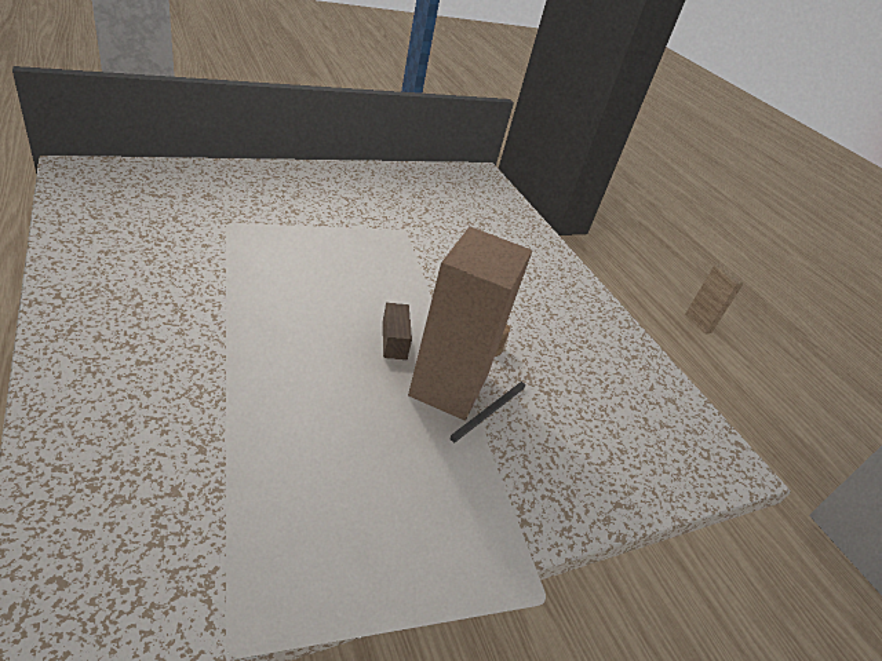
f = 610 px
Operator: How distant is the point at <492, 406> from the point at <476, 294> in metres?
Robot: about 0.193m
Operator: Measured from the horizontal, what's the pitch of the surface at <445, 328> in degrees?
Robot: about 90°
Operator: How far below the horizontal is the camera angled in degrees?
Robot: about 39°
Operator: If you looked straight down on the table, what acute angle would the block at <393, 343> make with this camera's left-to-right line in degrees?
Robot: about 84°
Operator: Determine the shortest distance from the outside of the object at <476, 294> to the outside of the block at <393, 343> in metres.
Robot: about 0.027m
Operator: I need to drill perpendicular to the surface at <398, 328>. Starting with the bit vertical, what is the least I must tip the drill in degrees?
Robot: about 0°
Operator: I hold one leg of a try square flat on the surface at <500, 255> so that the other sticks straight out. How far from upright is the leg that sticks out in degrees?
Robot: about 0°
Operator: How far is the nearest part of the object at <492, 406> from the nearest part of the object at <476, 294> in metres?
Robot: about 0.006m
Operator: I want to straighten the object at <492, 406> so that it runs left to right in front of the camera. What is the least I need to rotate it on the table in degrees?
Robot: about 48°
